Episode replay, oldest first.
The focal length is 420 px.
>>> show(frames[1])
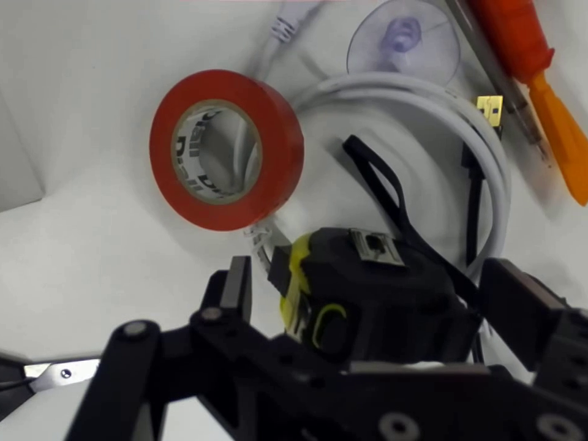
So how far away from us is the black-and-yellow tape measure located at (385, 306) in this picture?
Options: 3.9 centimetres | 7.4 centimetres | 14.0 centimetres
14.0 centimetres
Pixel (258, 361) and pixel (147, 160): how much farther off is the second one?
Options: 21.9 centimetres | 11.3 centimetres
11.3 centimetres
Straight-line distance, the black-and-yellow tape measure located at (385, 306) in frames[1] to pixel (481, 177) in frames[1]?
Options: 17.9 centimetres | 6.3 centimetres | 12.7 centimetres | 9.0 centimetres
9.0 centimetres
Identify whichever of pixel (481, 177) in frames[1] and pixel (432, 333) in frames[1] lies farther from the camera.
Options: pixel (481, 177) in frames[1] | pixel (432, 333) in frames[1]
pixel (481, 177) in frames[1]
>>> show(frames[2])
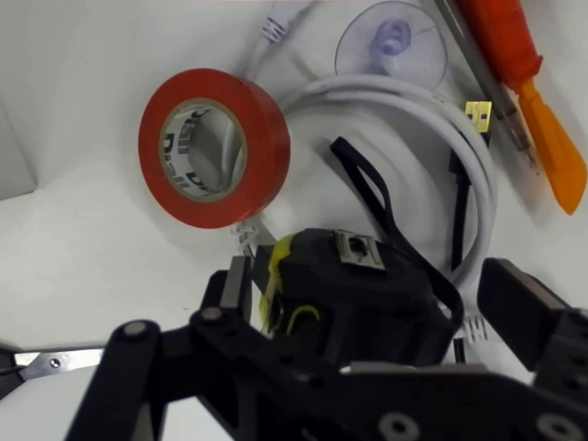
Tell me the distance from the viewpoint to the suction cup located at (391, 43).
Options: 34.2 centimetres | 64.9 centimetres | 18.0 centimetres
18.0 centimetres
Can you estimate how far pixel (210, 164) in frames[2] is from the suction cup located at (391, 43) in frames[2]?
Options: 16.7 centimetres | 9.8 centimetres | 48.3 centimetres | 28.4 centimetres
9.8 centimetres
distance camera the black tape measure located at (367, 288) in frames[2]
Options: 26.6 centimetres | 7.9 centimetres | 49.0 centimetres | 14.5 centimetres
14.5 centimetres
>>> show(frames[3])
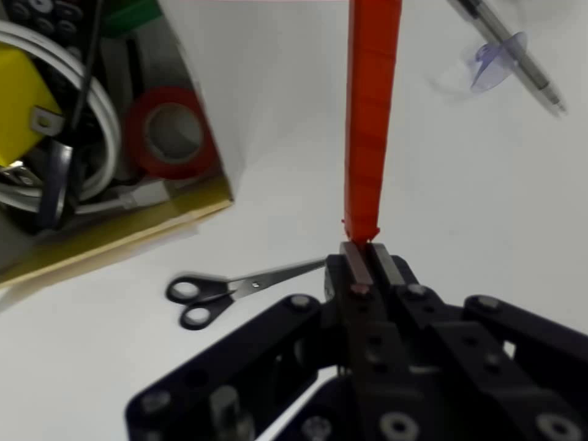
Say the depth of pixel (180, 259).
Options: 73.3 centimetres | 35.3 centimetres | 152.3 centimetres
35.3 centimetres
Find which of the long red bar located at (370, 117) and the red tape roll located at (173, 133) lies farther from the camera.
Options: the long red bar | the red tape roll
the red tape roll
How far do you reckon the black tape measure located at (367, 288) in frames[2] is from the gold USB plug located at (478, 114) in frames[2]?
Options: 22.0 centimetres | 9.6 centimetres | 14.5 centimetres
9.6 centimetres
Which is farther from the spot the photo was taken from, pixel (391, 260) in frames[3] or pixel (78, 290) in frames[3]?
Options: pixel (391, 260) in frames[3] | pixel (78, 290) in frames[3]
pixel (78, 290) in frames[3]
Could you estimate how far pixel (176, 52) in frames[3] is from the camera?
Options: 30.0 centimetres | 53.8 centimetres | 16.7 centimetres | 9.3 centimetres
30.0 centimetres
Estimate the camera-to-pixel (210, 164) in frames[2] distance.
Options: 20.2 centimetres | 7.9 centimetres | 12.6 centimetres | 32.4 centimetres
20.2 centimetres
